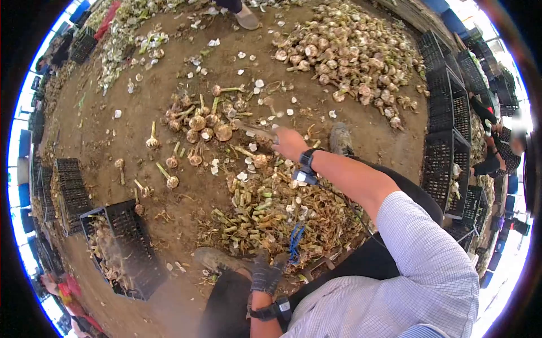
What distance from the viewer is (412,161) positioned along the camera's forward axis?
2.167ft

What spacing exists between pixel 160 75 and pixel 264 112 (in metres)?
0.542

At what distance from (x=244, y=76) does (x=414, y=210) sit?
0.728m

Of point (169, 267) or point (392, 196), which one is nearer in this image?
point (392, 196)

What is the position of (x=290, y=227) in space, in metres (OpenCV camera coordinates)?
(0.061, 0.185, 0.592)

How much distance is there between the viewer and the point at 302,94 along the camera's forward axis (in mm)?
660

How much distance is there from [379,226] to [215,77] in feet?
2.512

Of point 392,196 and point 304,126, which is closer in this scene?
point 392,196

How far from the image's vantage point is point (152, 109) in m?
0.598

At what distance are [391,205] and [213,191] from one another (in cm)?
58.4

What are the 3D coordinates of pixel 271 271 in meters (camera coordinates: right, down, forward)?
(-0.004, 0.226, 0.361)

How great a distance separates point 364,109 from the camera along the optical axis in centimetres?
66.0

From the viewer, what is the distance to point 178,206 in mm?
615

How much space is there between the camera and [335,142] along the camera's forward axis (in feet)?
2.074

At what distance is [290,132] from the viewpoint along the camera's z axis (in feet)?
1.696

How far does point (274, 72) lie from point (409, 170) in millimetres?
783

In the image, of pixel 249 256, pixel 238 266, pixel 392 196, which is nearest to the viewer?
pixel 392 196

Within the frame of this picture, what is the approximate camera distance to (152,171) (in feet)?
1.998

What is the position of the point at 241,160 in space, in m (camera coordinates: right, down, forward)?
(-0.124, -0.059, 0.666)

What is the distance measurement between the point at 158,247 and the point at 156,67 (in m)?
0.845

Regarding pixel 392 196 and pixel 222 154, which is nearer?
pixel 392 196

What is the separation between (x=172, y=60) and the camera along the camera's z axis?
1.883 feet

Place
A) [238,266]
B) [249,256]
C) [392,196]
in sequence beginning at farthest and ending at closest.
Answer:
[249,256] → [238,266] → [392,196]
